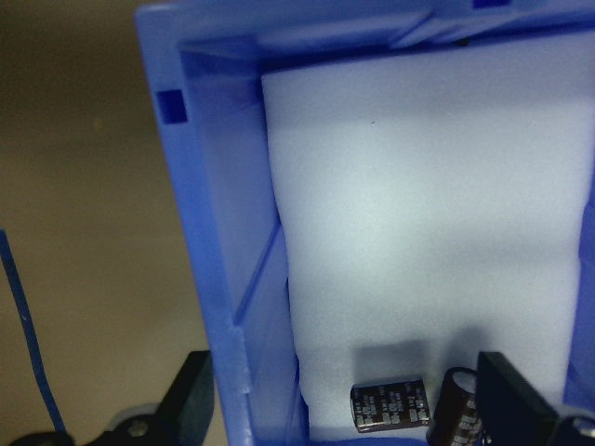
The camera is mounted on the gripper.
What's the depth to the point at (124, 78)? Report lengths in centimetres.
26.8 cm
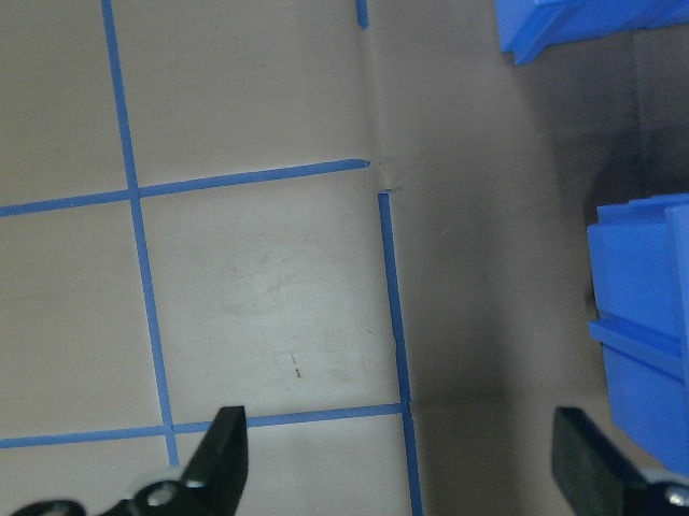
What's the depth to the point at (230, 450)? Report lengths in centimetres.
12.6 cm
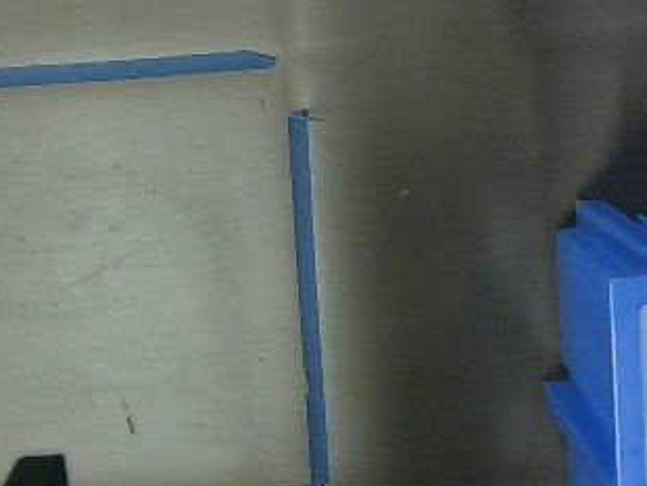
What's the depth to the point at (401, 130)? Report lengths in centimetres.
49.7 cm
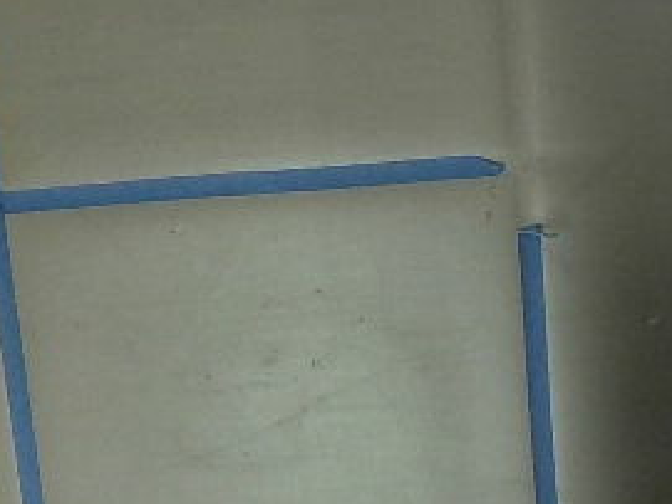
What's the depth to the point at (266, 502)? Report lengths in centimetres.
54.2 cm
